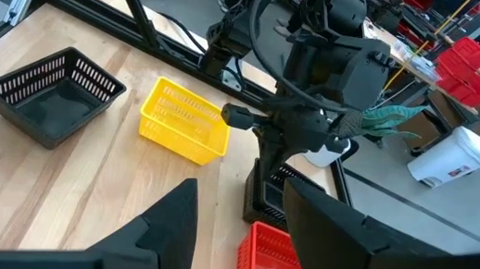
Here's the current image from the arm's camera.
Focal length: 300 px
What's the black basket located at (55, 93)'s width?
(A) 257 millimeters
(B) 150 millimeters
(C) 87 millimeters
B

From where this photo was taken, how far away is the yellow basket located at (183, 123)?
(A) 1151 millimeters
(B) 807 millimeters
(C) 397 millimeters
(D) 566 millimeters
D

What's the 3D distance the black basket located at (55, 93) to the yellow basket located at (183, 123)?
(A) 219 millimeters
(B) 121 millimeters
A

